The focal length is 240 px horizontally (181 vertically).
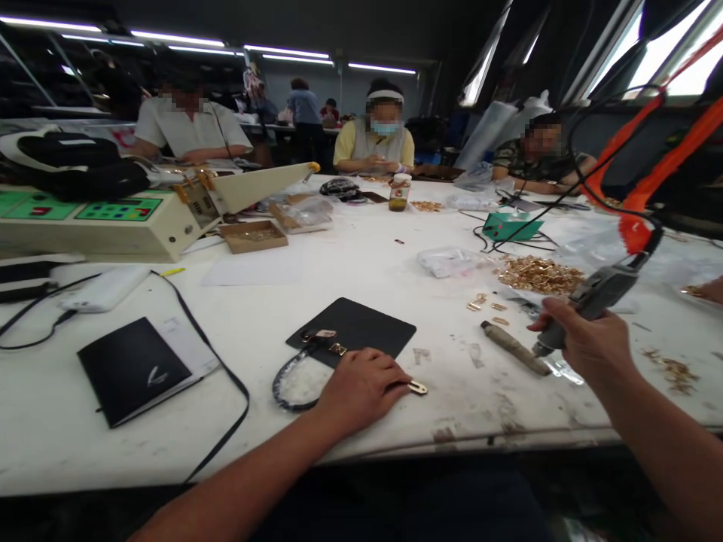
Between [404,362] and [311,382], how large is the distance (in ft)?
0.511

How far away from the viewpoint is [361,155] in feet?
4.698

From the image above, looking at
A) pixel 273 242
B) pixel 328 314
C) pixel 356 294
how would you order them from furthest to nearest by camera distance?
pixel 273 242 > pixel 356 294 > pixel 328 314

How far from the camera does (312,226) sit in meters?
0.762

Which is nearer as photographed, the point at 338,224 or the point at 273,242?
the point at 273,242

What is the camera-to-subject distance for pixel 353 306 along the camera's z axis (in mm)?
504

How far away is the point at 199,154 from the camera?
1.345 m

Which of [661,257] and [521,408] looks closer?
[521,408]

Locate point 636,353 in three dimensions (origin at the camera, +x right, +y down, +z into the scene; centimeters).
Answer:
(53.8, 21.6, 42.3)

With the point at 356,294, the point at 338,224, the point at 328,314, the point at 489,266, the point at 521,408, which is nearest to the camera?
the point at 521,408

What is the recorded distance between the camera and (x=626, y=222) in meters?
0.300

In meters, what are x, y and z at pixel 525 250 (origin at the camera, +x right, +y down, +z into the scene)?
(0.548, -0.089, 0.752)

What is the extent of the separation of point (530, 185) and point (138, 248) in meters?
1.984

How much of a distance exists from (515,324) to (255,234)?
0.776 m

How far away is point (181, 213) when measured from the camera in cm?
65.0

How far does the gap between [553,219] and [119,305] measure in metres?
1.583

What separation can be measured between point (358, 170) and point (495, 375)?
5.174 feet

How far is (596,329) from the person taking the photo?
0.844ft

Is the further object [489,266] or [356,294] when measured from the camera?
[489,266]

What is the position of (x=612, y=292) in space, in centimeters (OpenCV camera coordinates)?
(29.1, 3.3, 25.3)

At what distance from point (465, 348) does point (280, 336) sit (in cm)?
34.1

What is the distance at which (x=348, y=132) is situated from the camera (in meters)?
1.414

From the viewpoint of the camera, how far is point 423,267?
0.619 meters
